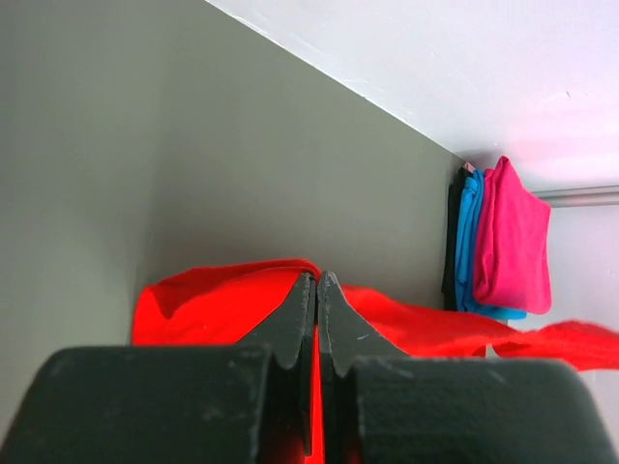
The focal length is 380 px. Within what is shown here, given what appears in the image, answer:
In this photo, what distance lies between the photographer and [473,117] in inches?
17.93

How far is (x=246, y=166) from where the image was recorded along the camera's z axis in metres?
0.31

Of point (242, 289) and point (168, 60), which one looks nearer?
point (242, 289)

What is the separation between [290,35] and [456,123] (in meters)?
0.26

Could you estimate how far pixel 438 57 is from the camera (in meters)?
0.34

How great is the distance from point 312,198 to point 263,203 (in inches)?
2.35

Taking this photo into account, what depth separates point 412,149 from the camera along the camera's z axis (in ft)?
1.63

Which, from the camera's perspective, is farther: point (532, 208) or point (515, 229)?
point (532, 208)

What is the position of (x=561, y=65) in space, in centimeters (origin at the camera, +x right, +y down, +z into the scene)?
(22.2, -15.1, 33.6)

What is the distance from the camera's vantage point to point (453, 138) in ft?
1.72

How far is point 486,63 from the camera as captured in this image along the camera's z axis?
34.4 cm

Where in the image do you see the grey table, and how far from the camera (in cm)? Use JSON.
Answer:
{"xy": [144, 146], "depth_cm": 25.5}

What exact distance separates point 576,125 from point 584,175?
0.24 metres

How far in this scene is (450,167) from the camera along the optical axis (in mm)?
573

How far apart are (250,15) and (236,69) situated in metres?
0.04

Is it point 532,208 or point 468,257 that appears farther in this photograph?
point 532,208

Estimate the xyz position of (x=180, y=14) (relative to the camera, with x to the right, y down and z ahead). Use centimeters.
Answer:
(-9.8, -15.9, 27.2)

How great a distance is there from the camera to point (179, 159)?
27.2cm
